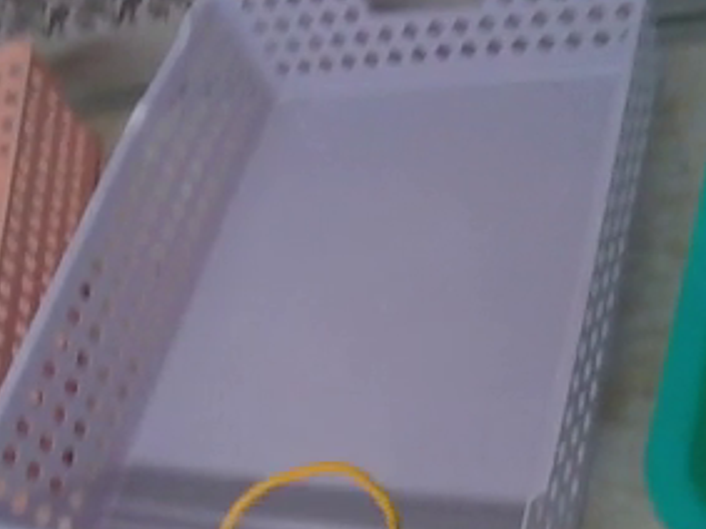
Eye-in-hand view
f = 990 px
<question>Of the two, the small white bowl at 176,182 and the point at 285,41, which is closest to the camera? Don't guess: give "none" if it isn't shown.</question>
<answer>none</answer>
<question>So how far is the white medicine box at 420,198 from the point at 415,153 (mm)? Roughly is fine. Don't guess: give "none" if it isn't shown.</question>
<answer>none</answer>
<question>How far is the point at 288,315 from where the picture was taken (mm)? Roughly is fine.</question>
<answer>Approx. 511 mm.</answer>
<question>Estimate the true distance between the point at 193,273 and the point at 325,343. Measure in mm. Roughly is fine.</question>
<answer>Approx. 99 mm.</answer>
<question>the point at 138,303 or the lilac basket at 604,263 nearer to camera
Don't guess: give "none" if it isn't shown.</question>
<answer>The lilac basket at 604,263.</answer>
